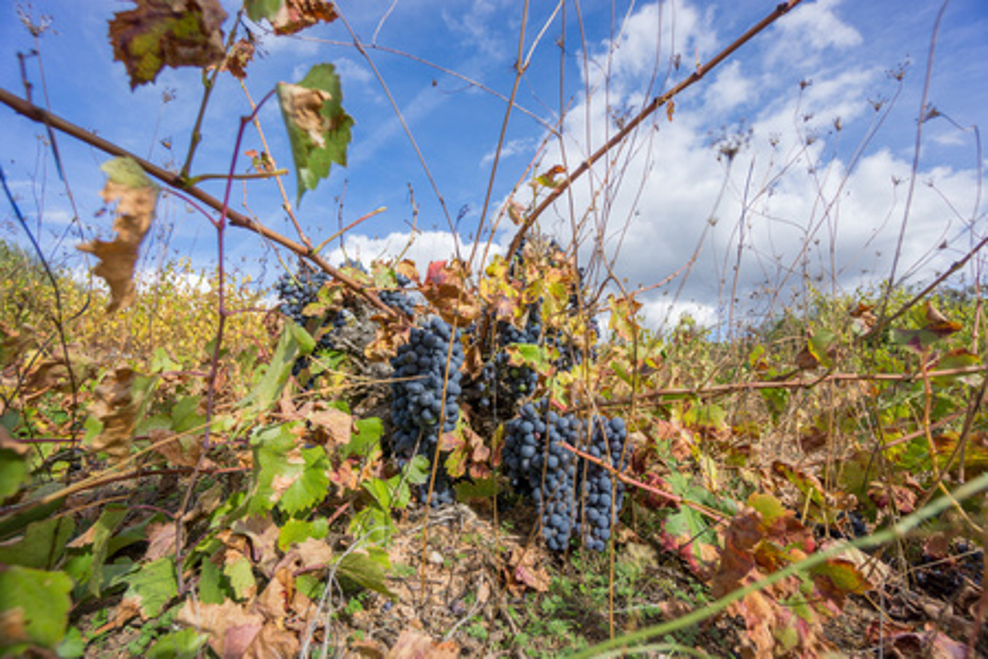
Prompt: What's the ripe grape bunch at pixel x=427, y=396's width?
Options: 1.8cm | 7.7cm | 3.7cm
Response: 7.7cm

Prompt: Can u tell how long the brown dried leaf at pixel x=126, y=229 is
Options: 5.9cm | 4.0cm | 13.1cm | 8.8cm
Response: 8.8cm

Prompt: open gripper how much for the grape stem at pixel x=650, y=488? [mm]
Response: 5mm

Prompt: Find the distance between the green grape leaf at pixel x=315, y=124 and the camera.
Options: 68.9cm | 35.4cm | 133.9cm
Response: 35.4cm

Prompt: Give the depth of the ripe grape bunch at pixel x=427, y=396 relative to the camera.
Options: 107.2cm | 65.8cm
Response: 65.8cm

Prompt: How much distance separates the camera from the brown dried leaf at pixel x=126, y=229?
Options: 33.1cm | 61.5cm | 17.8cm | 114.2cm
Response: 33.1cm

